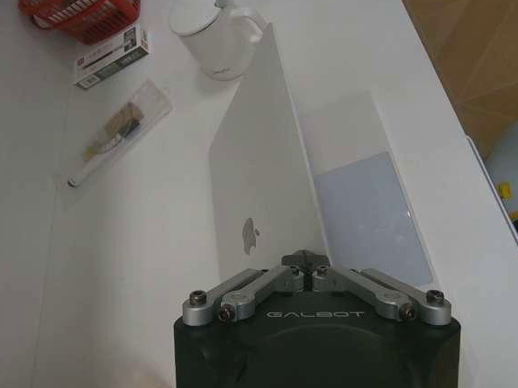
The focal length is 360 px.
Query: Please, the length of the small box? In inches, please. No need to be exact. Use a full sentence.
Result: Lengthwise, the small box comes in at around 6 inches.
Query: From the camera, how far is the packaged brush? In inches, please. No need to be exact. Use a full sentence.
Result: The distance between the lens and the packaged brush is 21 inches.
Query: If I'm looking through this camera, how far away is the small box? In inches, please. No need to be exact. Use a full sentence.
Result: The camera sees the small box at a depth of 24 inches.
